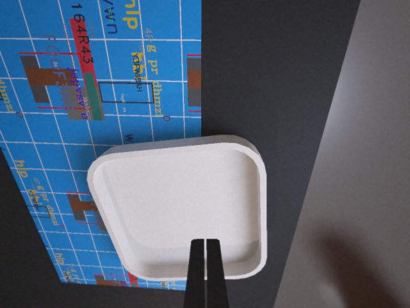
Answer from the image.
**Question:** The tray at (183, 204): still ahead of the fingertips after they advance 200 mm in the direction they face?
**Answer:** nope

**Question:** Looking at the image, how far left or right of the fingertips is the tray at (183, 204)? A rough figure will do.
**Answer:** 0.03 m left

